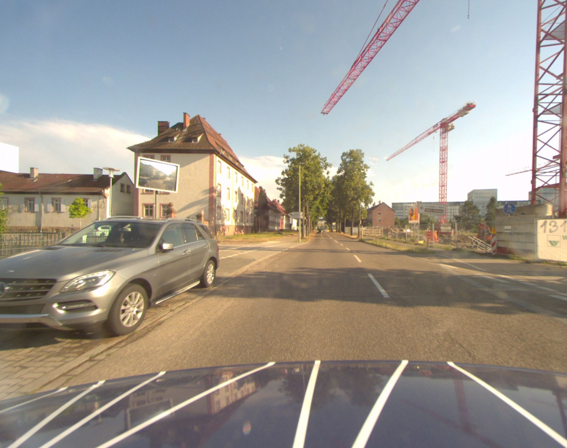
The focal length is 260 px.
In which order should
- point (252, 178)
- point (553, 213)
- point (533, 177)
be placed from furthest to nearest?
point (252, 178) > point (533, 177) > point (553, 213)

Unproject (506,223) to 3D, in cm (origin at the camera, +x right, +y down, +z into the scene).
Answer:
(1389, -6, 1430)

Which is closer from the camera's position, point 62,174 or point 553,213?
point 553,213

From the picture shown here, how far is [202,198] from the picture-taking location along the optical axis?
36.7 m

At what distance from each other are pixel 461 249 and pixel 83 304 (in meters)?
19.6

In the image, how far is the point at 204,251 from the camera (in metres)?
6.70

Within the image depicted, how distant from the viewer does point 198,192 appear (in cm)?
3675

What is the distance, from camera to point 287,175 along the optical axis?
35.0m

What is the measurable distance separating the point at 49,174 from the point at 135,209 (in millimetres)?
16359

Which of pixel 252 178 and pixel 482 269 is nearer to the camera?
pixel 482 269

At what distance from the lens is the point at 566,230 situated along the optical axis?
350 inches

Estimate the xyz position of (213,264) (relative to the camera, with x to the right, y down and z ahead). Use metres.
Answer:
(-1.82, 1.09, 7.22)

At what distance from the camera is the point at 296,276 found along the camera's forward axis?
8888 mm

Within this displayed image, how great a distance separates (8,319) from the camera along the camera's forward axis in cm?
332

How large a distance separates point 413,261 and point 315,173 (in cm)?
2541

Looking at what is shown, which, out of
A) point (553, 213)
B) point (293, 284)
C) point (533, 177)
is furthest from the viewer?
point (533, 177)

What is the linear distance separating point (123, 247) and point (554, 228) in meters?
14.7

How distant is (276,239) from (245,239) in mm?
4265

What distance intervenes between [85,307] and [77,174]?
4866 cm

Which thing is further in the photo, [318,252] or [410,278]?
[318,252]

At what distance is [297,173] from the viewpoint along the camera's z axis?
32.3m

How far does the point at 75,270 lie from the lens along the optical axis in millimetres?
3889

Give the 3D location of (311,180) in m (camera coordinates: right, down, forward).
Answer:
(3.64, -5.42, 32.30)
